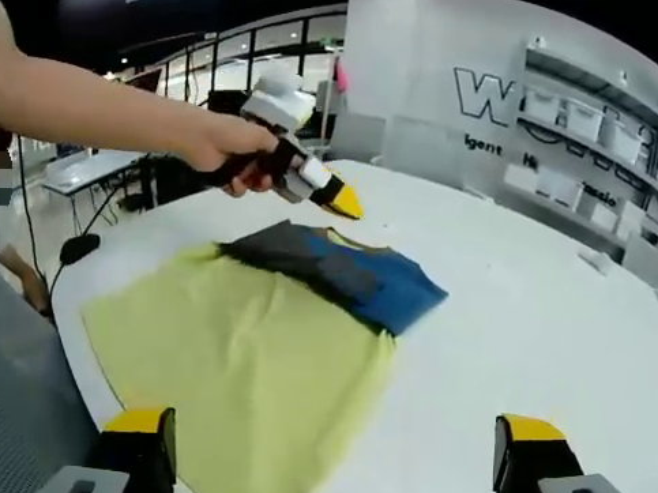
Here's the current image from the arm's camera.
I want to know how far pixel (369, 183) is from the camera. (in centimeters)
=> Around 91.9 cm.
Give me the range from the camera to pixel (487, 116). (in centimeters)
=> Around 215.8 cm.
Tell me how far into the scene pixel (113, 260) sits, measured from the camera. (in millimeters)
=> Around 402 mm.
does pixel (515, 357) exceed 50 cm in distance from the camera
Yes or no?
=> No.
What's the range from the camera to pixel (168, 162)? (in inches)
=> Around 93.1 in.
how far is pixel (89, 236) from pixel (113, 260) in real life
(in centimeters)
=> Around 13.0 cm.
